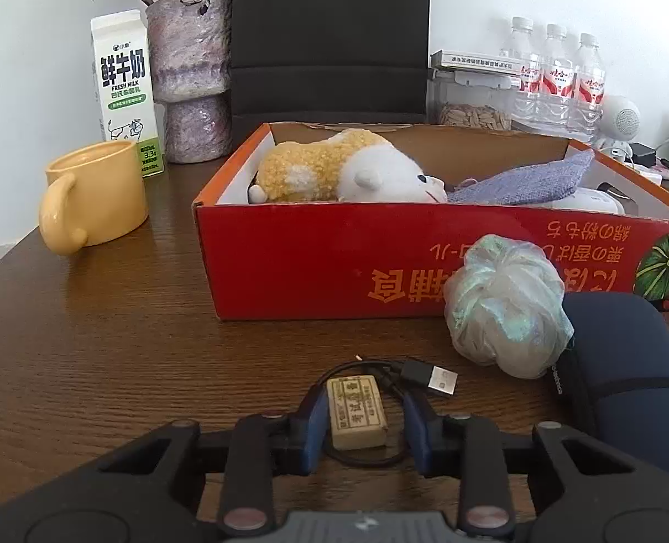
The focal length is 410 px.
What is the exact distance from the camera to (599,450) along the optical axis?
0.071m

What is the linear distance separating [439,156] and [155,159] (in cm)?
36.9

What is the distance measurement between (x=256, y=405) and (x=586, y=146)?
39.2 cm

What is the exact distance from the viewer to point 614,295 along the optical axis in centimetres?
18.2

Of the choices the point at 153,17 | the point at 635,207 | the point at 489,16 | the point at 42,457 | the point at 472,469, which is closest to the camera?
the point at 472,469

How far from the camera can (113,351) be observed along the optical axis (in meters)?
0.211

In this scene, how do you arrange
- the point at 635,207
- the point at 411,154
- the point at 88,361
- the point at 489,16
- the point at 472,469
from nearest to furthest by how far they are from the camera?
the point at 472,469 → the point at 88,361 → the point at 635,207 → the point at 411,154 → the point at 489,16

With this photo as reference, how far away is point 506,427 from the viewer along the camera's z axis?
0.160 m

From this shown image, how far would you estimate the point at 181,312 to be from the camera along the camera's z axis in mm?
243

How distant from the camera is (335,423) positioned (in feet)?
0.507

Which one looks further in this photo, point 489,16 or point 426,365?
point 489,16

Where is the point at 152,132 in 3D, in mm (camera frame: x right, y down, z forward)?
(-245, -188, 494)

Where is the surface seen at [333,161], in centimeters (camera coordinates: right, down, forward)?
(-0.1, -7.5, 27.7)

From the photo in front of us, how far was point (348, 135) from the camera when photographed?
289 mm

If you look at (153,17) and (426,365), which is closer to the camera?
(426,365)

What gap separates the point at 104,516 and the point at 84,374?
6.89 inches

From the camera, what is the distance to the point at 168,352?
0.211m

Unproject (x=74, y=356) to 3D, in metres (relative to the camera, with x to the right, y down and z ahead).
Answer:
(-0.156, 0.047, 0.207)

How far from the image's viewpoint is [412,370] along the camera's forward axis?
183 mm

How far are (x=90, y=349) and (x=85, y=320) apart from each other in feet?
0.114

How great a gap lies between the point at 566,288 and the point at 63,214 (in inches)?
14.31

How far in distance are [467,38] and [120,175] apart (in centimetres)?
53.3

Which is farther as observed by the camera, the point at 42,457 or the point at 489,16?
the point at 489,16
